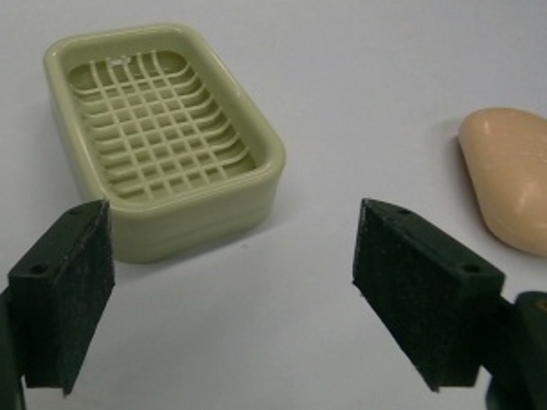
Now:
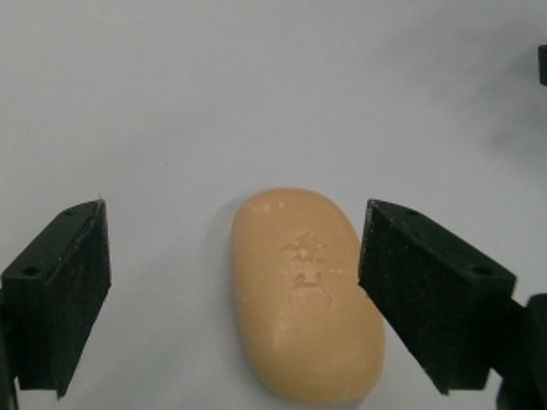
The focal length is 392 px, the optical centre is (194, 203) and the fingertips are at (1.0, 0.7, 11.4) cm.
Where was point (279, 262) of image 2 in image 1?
[519, 147]
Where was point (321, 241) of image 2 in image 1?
out of view
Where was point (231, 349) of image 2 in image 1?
[463, 212]
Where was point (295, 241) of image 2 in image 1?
[531, 138]
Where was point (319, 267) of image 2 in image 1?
out of view
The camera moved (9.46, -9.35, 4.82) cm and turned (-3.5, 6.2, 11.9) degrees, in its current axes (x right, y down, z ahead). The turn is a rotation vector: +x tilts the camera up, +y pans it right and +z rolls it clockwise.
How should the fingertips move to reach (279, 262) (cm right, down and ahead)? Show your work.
Match in image 1: (519, 147)
Lens distortion: small
Corrected for the turn = (519, 147) rotated by (3.5, -6.2, -11.9) degrees = (438, 70)
Parallax in y = 70 − 262 = -192 px
Pixels from centre = 70 − 203 = -133 px
Depth = (focal length × move down − pixels from centre × move ahead) ÷ parallax = (392 × (-9.35) − (-133) × 4.82) ÷ (-192) = (-3665.2 − (-641.06)) ÷ (-192) = -3024.14 ÷ (-192) = 15.8 cm
Right of the camera = (x − centre x) × depth ÷ focal length = (279 − 194) × 15.8 ÷ 392 = 3.4 cm
Down from the camera = (y − centre y) × depth ÷ focal length = (262 − 203) × 15.8 ÷ 392 = 2.4 cm
From the fingertips = (right, down, depth) − fingertips = (3.4, 2.4, 15.8) − (1.0, 0.7, 11.4) = (2.4, 1.7, 4.4) cm
Would the fingertips close on that exact spot? no
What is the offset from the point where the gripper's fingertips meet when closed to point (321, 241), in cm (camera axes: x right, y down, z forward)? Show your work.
Match in image 1: out of view, so can't triangulate
Estimated depth ≈ 16.2 cm
Right of the camera = (x − centre x) × depth ÷ focal length = (321 − 194) × 16.2 ÷ 392 = 5.2 cm
Down from the camera = (y − centre y) × depth ÷ focal length = (241 − 203) × 16.2 ÷ 392 = 1.6 cm
From the fingertips = (right, down, depth) − fingertips = (5.2, 1.6, 16.2) − (1.0, 0.7, 11.4) = (4.2, 0.9, 4.8) cm
Would the fingertips close on that exact spot? no
